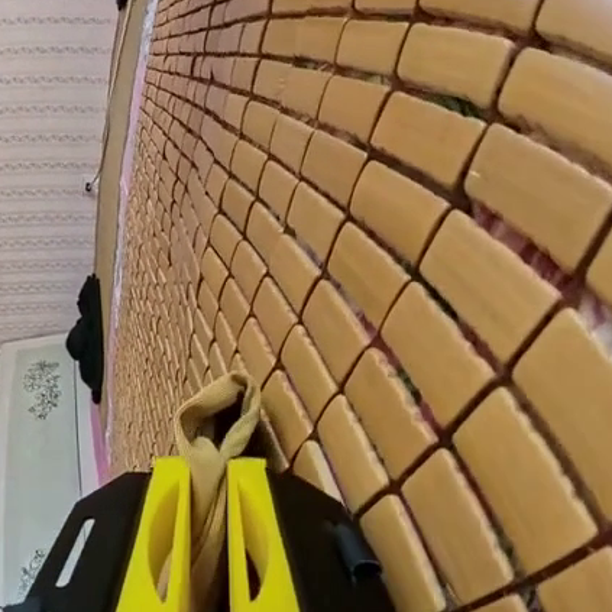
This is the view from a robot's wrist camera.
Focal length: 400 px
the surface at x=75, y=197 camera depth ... 1547 millimetres
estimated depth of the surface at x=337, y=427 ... 130 millimetres
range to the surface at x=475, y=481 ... 84 millimetres
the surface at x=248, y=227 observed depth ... 210 millimetres
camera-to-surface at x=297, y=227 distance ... 164 millimetres
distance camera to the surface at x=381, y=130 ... 124 millimetres
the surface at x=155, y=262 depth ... 443 millimetres
